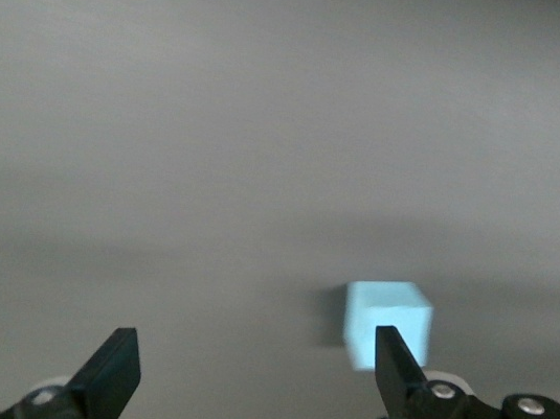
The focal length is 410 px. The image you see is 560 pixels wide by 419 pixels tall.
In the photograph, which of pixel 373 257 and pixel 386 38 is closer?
pixel 386 38

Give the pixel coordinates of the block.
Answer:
[389,323]

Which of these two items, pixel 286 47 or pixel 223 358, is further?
pixel 223 358

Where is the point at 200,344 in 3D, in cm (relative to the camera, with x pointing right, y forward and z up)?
(-8.2, 42.2, -13.9)

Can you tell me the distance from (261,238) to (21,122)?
245mm

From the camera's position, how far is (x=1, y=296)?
40.4 centimetres

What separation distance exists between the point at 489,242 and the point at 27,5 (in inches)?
18.94

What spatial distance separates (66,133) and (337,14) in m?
0.268

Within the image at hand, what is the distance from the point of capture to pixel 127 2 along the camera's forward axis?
1.139 ft

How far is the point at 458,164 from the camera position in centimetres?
38.6

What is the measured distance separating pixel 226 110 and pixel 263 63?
0.054 metres

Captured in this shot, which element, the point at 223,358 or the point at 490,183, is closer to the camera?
the point at 490,183

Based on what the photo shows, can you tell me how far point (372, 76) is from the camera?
0.366 m

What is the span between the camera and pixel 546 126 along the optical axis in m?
0.380

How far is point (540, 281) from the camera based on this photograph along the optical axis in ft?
1.363

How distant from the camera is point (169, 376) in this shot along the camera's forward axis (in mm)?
429

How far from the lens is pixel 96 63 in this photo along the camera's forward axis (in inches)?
14.08

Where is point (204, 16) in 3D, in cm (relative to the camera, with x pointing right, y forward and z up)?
(-6.6, 35.1, 17.0)
